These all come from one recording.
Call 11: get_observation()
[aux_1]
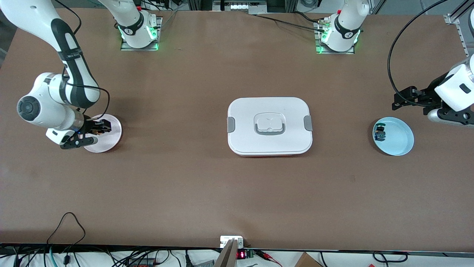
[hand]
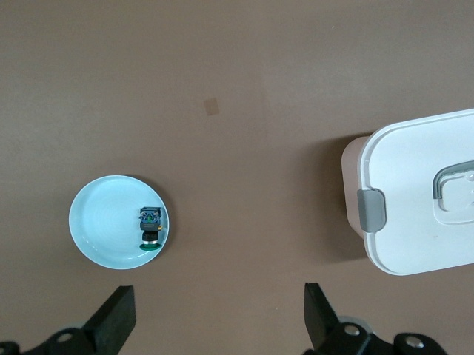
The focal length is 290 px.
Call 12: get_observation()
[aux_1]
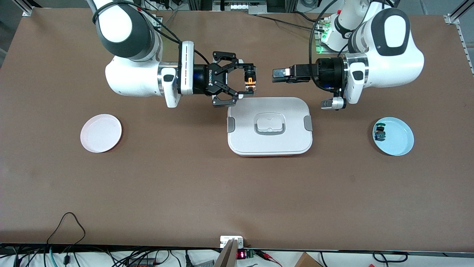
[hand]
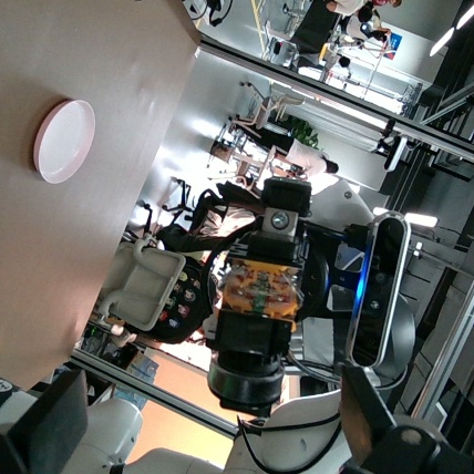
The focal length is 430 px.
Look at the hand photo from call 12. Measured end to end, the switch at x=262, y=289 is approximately 0.059 m.
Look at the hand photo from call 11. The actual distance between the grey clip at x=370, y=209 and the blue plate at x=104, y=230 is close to 0.473 m.
